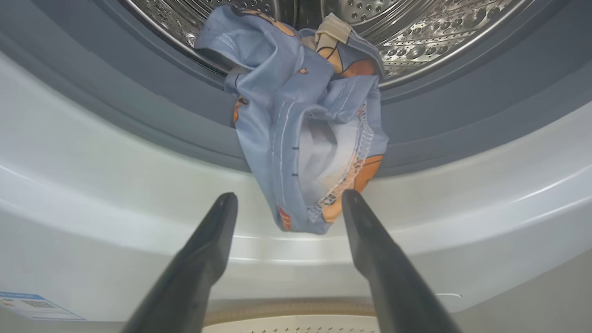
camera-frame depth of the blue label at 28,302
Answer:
24.3 centimetres
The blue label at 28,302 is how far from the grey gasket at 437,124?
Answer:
37.5 centimetres
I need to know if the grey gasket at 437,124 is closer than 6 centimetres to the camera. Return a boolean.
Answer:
False
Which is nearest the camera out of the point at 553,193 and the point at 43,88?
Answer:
The point at 43,88
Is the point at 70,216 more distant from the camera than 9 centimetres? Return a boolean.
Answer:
True
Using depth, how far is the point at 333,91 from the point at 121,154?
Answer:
12.5 centimetres
